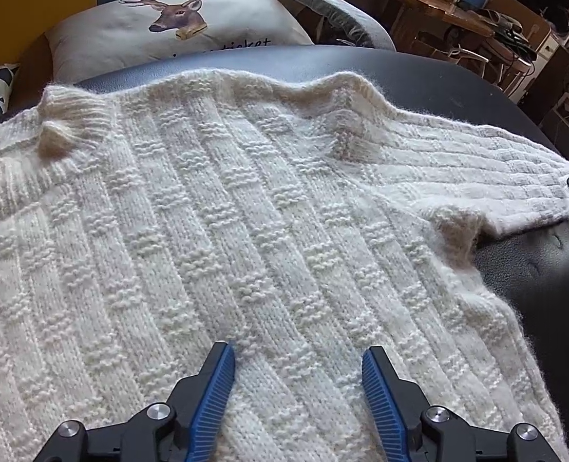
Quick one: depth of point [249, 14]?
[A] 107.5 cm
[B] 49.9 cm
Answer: B
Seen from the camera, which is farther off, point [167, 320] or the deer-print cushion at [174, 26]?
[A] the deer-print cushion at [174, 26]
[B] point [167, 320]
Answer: A
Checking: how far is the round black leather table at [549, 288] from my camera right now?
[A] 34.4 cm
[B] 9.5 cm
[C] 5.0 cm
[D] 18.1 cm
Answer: D
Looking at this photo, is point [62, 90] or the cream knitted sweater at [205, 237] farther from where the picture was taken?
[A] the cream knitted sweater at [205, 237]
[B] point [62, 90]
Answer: B
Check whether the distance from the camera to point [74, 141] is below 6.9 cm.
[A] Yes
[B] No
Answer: B
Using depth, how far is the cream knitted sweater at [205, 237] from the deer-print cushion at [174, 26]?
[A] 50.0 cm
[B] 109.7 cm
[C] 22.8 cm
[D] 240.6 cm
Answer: A
